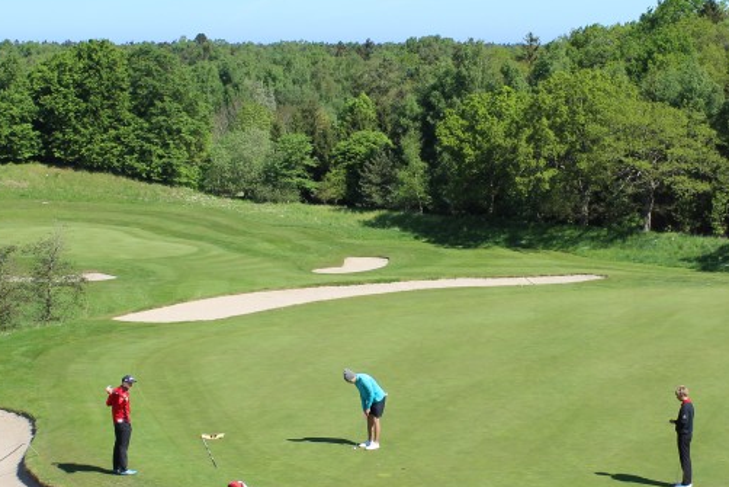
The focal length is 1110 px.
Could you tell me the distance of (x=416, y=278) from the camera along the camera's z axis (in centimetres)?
4971

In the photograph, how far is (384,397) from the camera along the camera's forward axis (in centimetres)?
2170

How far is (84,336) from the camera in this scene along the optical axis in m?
33.1

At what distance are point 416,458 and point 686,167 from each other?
171ft

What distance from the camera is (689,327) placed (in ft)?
106

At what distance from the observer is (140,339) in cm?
3315

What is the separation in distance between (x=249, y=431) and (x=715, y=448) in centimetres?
960

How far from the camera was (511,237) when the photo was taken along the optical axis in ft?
250

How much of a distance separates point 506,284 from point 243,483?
30468 mm

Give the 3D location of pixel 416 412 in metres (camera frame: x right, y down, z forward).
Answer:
(1.15, 3.74, 24.53)

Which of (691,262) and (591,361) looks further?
(691,262)

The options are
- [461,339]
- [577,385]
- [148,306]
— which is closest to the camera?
[577,385]

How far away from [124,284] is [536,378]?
101ft

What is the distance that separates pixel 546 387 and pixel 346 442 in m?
6.08

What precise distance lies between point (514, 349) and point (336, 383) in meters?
5.66

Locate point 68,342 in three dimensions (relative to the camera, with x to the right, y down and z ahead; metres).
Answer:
(-8.46, 2.84, 32.26)

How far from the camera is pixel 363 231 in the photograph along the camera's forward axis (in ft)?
257

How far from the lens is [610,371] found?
27619mm

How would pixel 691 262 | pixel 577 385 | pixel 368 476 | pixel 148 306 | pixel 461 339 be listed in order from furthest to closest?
pixel 691 262, pixel 148 306, pixel 461 339, pixel 577 385, pixel 368 476

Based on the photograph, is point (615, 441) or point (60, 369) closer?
point (615, 441)

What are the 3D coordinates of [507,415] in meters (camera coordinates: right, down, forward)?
(3.13, 3.75, 24.07)

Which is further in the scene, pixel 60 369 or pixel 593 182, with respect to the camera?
pixel 593 182

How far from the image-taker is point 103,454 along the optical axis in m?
22.3
